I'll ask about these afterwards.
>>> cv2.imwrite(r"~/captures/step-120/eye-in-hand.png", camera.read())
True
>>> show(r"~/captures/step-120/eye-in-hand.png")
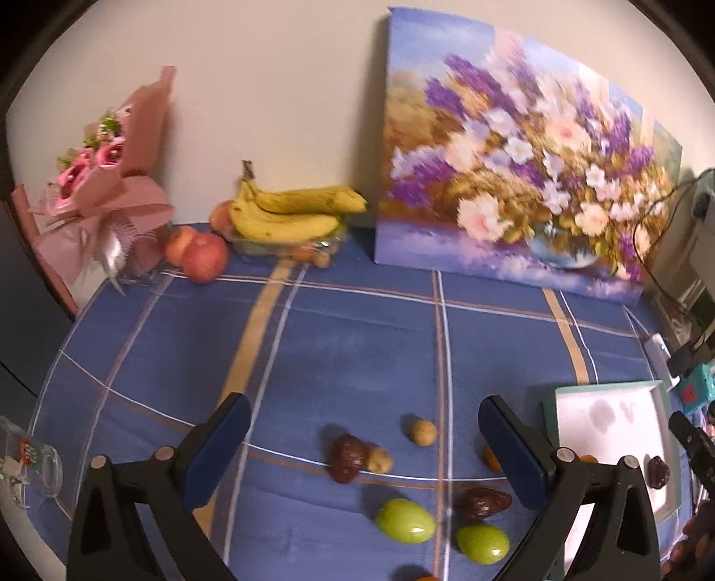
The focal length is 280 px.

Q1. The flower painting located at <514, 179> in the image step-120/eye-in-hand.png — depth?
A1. Around 30 centimeters

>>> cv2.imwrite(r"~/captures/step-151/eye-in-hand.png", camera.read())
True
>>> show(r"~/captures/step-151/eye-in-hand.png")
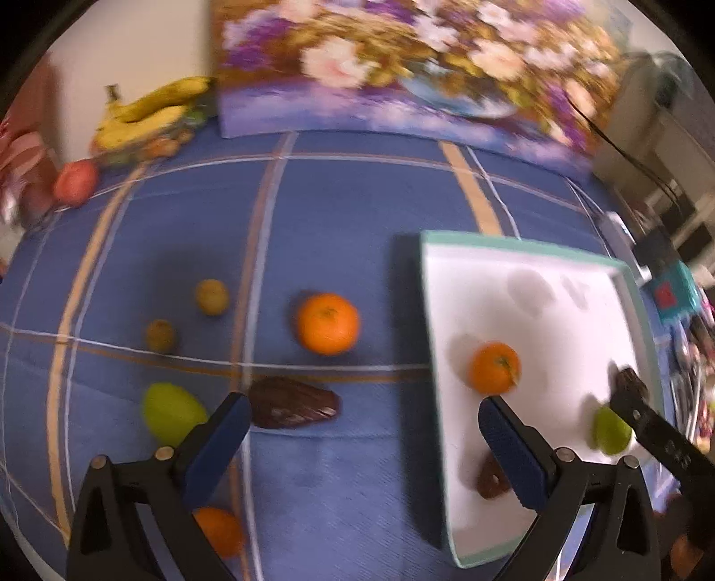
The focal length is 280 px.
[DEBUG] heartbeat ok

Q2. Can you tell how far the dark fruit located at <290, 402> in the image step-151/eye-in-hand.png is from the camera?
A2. Around 14 centimeters

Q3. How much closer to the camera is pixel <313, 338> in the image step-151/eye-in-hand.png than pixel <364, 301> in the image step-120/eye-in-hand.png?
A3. 20 centimeters

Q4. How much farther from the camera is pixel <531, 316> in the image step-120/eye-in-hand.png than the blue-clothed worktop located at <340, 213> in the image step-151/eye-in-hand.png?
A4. 12 centimeters

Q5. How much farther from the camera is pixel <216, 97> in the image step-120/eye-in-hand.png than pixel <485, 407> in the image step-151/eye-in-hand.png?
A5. 20 centimeters

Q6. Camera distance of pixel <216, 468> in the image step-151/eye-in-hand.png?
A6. Around 7 centimeters

